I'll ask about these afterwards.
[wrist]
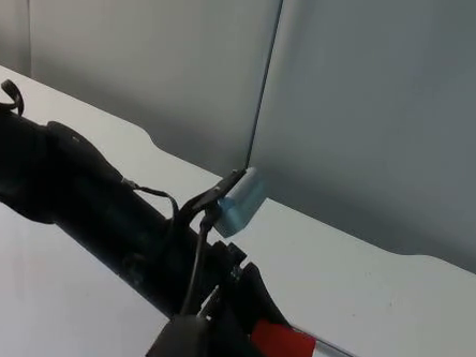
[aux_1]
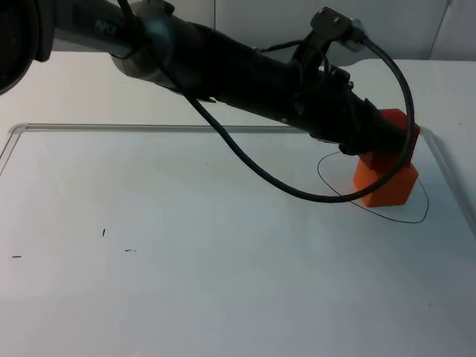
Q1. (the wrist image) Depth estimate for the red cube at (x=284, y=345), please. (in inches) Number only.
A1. 19.2

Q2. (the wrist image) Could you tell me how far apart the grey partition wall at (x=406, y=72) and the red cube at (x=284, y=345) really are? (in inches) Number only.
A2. 14.9

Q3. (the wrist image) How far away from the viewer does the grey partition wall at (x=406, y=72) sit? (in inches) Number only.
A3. 28.9

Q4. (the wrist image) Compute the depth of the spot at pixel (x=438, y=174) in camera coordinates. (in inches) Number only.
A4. 30.5

